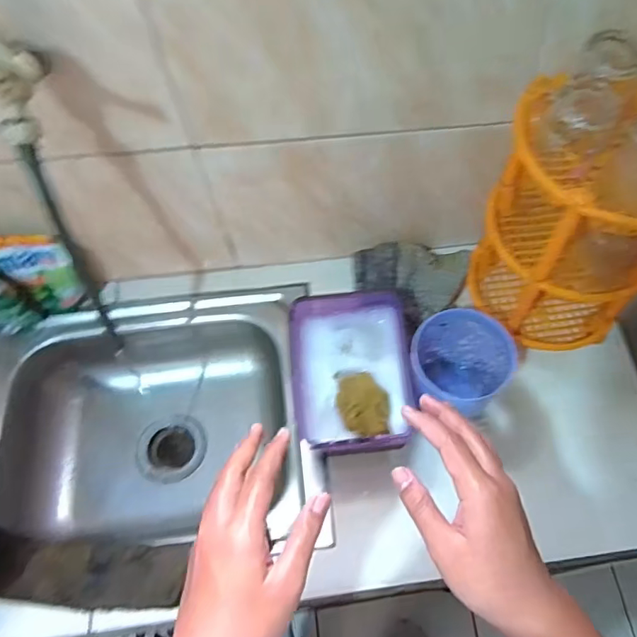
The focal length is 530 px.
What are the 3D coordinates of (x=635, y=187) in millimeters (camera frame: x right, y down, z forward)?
(310, -126, 492)

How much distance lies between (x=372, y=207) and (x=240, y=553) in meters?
0.545

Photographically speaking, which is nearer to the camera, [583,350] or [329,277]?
[583,350]

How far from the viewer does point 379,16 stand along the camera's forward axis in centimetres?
54.8

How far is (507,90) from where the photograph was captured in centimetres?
61.9

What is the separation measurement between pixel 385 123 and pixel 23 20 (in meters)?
0.363

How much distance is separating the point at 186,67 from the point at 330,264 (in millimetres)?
346

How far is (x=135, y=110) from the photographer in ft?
2.057

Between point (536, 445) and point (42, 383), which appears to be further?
point (42, 383)

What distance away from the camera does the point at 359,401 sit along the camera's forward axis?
678 mm

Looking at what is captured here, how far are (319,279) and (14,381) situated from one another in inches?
18.83

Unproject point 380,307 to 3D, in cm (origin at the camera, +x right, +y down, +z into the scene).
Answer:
(9.3, -1.3, 74.2)

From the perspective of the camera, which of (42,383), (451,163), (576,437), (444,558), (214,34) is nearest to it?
(444,558)

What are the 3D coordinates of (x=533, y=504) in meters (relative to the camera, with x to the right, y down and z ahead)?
(0.306, 0.264, 0.702)

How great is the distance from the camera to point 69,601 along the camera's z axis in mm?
665

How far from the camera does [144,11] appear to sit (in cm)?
54.0

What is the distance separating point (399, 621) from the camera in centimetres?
133.3

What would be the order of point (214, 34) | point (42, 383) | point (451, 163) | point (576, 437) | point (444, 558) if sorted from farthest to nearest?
point (42, 383) > point (451, 163) > point (576, 437) > point (214, 34) > point (444, 558)

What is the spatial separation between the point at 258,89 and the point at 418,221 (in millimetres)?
333

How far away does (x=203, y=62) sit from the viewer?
58.0cm

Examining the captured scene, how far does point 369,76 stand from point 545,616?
0.543m

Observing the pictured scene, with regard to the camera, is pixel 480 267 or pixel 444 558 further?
pixel 480 267

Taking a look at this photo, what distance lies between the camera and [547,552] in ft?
2.247
